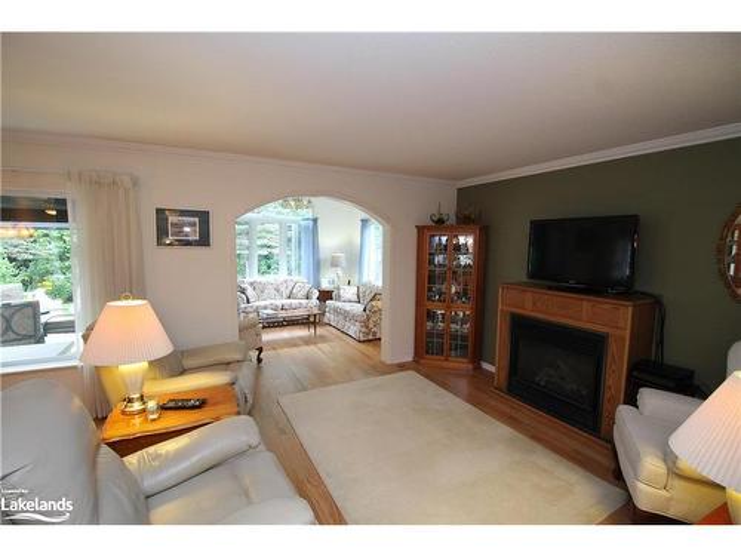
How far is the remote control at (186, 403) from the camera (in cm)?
200.4
